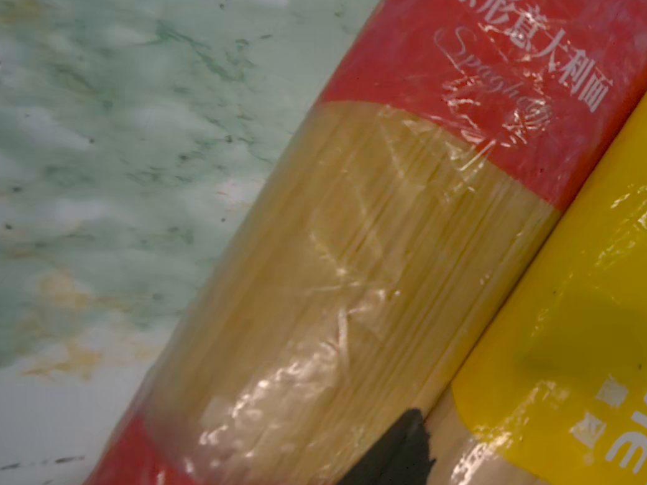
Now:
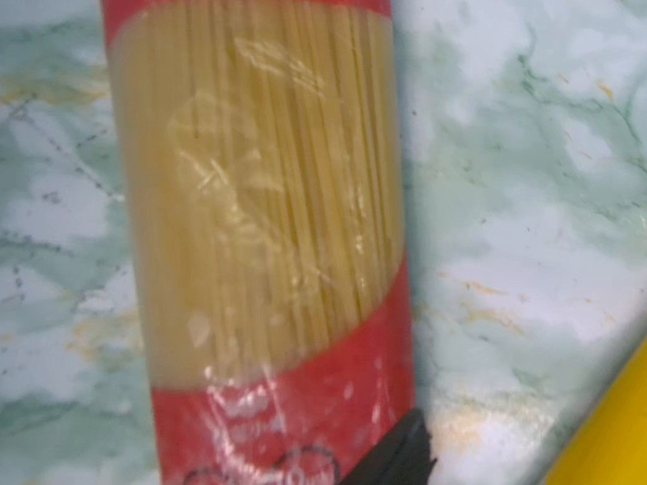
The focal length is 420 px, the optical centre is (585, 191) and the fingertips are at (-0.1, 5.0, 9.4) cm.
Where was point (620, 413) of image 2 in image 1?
[530, 294]
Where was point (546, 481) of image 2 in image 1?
[450, 376]
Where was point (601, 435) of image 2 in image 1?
[508, 321]
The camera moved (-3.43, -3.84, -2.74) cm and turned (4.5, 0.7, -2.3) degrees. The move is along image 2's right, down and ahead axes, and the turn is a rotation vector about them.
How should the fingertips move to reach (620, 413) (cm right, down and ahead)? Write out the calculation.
In image 1: (530, 294)
Lens distortion: small
Without the rotation = (530, 294) rotated by (-4.5, -0.7, 2.3) degrees = (519, 327)
Disparity in x = 519 - 620 = -101 px
Pixels from centre = 519 - 585 = -66 px
Depth = (focal length · move right - pixels from centre · move ahead) / disparity = (420 · (-3.43) - (-66) · (-2.74)) / (-101) = (-1440.6 - 180.84) / (-101) = -1621.44 / (-101) = 16.1 cm
Right of the camera ≈ 1.3 cm
Down from the camera ≈ 8.1 cm
Offset = (right, down, depth) - fingertips = (1.3, 8.1, 16.1) - (-0.1, 5.0, 9.4) = (1.4, 3.1, 6.7) cm
Between the fingers? no
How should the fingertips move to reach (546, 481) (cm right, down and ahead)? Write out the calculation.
In image 1: (450, 376)
Lens distortion: small
Without the rotation = (450, 376) rotated by (-4.5, -0.7, 2.3) degrees = (431, 412)
Disparity in x = 431 - 546 = -115 px
Pixels from centre = 431 - 585 = -154 px
Depth = (focal length · move right - pixels from centre · move ahead) / disparity = (420 · (-3.43) - (-154) · (-2.74)) / (-115) = (-1440.6 - 421.96) / (-115) = -1862.56 / (-115) = 16.2 cm
Right of the camera ≈ -1.6 cm
Down from the camera ≈ 10.6 cm
Offset = (right, down, depth) - fingertips = (-1.6, 10.6, 16.2) - (-0.1, 5.0, 9.4) = (-1.5, 5.6, 6.8) cm
Between the fingers? no
